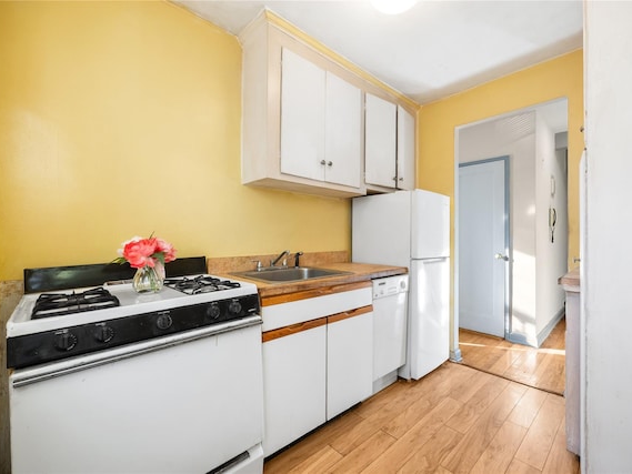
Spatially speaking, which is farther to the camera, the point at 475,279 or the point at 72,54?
the point at 475,279

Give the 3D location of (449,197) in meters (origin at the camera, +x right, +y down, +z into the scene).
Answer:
(1.28, -0.38, 2.67)

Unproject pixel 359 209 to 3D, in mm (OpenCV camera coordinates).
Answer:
(399, -253, 2573)

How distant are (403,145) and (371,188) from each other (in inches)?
25.1

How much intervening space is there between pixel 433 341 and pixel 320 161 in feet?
5.63

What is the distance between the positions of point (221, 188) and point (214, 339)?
103cm

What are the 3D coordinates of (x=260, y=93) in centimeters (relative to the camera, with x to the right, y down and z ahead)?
(-34, -89, 178)

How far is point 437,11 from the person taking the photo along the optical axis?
1.69 meters

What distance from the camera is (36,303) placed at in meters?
1.07

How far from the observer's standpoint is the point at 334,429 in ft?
5.50

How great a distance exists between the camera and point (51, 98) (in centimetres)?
135

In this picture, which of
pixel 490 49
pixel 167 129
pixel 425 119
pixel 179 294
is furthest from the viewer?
pixel 425 119

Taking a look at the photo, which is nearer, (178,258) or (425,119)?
(178,258)

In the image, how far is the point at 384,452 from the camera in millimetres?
1485

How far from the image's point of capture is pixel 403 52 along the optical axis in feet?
6.87

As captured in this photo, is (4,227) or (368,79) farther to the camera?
(368,79)

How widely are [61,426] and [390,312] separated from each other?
177 centimetres

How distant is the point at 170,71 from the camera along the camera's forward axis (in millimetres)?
1691

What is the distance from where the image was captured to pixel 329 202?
2503mm

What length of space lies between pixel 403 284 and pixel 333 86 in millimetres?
1560

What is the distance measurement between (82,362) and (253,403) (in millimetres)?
702

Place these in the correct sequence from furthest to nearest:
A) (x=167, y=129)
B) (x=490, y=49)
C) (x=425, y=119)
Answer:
(x=425, y=119), (x=490, y=49), (x=167, y=129)

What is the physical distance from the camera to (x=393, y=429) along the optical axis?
65.4 inches
